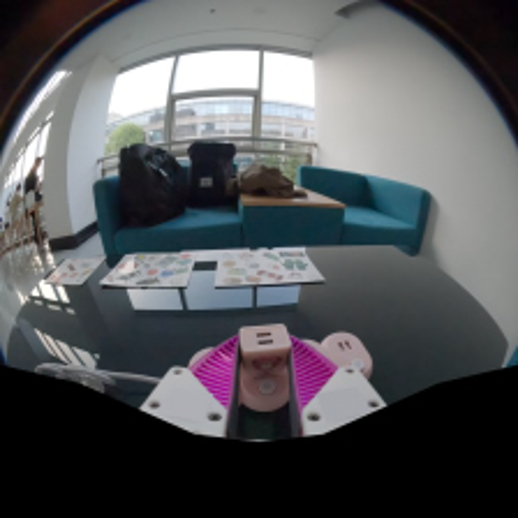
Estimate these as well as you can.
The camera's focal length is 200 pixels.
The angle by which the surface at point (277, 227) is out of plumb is 0 deg.
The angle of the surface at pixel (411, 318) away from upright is 90 deg.
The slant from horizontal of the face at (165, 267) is 1 deg.
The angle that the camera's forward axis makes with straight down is 63 deg.
